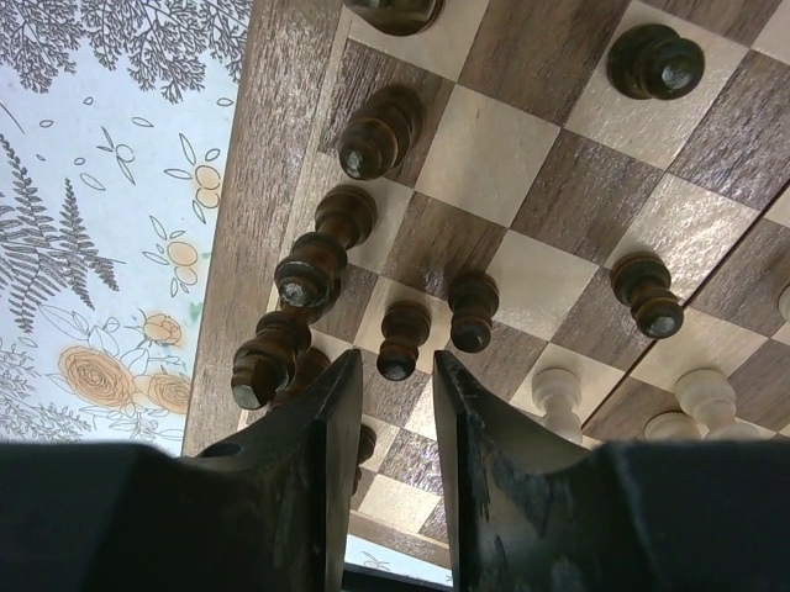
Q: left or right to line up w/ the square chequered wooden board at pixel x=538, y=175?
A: Right.
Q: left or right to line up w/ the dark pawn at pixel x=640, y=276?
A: Right.
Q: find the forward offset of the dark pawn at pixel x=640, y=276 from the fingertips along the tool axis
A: 0.7cm.
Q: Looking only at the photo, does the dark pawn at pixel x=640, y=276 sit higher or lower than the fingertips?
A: Higher.
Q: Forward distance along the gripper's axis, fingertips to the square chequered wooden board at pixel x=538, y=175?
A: 2.9cm.
